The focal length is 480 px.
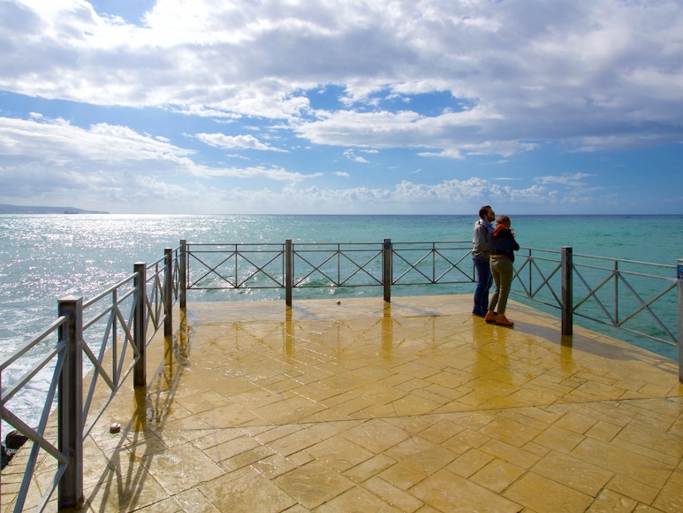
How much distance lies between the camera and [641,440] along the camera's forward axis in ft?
12.3

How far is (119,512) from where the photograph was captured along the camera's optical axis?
264cm

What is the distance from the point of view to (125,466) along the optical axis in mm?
3117

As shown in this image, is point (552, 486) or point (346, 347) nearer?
point (552, 486)

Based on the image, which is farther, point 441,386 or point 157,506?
point 441,386

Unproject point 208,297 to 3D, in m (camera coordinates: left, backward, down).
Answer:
(4.77, -16.82, 1.47)

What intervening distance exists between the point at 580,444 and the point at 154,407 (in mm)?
3407

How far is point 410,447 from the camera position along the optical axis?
351 cm

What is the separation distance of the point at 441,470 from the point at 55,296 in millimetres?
17740

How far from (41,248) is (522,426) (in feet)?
157

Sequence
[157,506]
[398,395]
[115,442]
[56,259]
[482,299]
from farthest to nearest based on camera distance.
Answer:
[56,259]
[482,299]
[398,395]
[115,442]
[157,506]

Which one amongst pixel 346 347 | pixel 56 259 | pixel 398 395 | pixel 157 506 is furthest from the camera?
pixel 56 259

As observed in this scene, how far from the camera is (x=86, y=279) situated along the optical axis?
2420 centimetres

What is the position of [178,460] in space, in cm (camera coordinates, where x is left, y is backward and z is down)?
(112, -322, 140)

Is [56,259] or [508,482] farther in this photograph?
[56,259]

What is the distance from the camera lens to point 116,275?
25640mm

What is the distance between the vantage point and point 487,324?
7.51m

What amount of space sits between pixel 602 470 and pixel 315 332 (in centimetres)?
426

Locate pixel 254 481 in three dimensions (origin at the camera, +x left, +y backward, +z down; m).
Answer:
(0.55, -3.00, 1.42)

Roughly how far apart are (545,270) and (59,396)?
910 inches

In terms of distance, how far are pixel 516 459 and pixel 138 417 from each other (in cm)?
292

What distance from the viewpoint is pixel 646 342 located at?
426 inches

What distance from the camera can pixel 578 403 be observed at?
14.6ft
